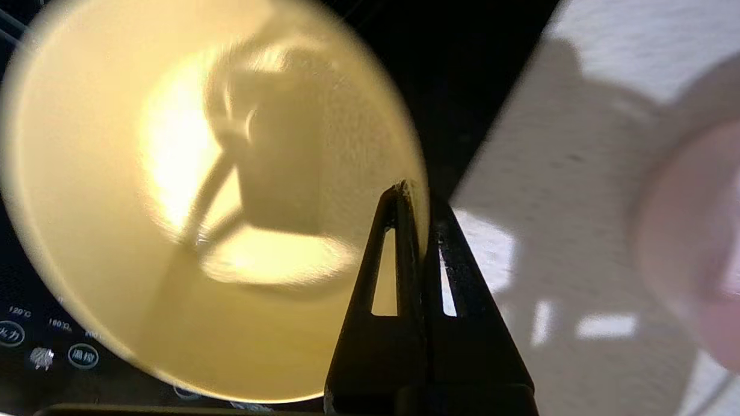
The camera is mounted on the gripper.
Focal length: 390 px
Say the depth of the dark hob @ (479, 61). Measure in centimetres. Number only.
16.4
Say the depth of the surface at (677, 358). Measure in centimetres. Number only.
23.4
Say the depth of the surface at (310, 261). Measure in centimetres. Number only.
17.8
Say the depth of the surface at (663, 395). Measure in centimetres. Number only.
24.1
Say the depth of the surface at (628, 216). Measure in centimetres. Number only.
20.2
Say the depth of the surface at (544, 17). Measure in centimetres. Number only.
16.1
